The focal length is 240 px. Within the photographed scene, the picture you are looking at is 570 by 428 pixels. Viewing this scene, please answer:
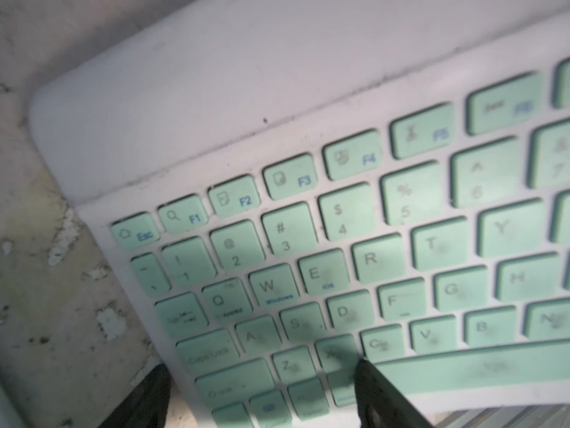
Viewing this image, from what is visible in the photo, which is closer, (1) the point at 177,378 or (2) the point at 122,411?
(2) the point at 122,411

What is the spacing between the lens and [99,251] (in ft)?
0.24

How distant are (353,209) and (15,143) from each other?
9.9cm

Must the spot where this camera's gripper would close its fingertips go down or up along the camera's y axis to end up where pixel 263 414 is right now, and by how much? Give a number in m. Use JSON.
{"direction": "down", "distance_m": 0.020}

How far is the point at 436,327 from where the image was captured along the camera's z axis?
0.08 meters

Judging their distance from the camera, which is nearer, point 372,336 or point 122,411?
point 122,411

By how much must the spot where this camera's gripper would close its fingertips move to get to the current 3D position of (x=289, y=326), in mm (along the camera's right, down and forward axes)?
(9, -18, -12)

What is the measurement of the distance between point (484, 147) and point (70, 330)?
0.443 ft

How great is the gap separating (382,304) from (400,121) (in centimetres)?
5.2

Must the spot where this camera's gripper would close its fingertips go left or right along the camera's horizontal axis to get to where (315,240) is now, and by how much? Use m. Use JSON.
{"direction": "right", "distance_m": 0.017}

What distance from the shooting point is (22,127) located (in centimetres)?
6.3

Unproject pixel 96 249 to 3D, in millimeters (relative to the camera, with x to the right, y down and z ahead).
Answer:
(-62, 11, 73)

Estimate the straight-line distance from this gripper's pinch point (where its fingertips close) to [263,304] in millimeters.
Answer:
29

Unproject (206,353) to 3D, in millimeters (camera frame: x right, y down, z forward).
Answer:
(-29, 47, 83)

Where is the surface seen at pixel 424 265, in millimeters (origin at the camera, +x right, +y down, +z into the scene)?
(43, 15, 78)

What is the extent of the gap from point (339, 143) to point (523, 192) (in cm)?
5.3

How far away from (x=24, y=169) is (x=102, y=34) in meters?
0.04

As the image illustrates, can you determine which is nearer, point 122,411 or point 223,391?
point 122,411

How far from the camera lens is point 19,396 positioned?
6.8cm

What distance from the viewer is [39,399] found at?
2.76 inches

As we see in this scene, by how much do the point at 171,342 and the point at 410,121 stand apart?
0.10m

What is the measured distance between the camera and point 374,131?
0.07m

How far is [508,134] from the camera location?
69mm

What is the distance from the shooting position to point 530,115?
0.225 ft

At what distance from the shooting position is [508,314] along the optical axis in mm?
82
